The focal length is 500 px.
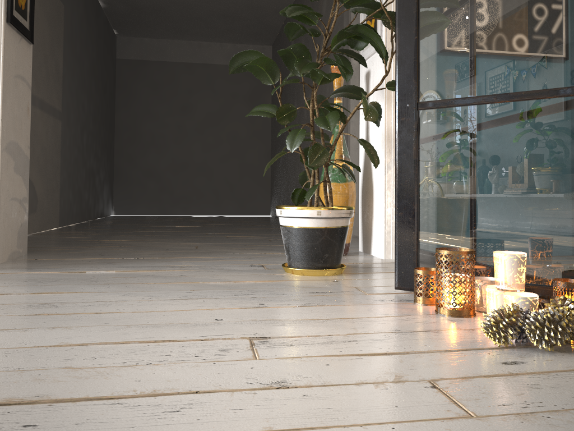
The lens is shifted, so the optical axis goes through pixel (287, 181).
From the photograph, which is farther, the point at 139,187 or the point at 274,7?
the point at 139,187

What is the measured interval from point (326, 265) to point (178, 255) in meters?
1.03

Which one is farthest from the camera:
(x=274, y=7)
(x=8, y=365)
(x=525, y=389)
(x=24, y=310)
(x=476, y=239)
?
(x=274, y=7)

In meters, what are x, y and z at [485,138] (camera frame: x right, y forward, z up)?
(0.65, 1.61, 0.14)

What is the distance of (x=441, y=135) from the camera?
1696mm

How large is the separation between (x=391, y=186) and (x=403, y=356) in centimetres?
174

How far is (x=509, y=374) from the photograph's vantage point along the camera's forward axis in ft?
3.13

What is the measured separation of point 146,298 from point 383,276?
101 centimetres

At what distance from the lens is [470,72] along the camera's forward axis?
1649 millimetres

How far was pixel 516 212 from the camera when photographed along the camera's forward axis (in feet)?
5.11

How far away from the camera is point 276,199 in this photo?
8.05m

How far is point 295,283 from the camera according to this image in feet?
6.36

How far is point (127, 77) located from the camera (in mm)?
8338

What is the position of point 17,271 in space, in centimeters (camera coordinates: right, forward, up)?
(-116, 213, -39)

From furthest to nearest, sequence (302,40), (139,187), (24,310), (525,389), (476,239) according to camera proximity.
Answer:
1. (139,187)
2. (302,40)
3. (476,239)
4. (24,310)
5. (525,389)

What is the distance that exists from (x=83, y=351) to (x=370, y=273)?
1405mm

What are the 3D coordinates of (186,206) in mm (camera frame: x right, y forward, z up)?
(-1704, 8445, -420)

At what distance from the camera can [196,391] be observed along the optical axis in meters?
0.85

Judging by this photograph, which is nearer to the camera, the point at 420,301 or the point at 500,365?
the point at 500,365

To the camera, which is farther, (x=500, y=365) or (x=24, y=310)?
(x=24, y=310)

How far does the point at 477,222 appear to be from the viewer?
1620 millimetres

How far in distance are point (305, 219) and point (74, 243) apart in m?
2.08

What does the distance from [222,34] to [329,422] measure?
26.3 feet
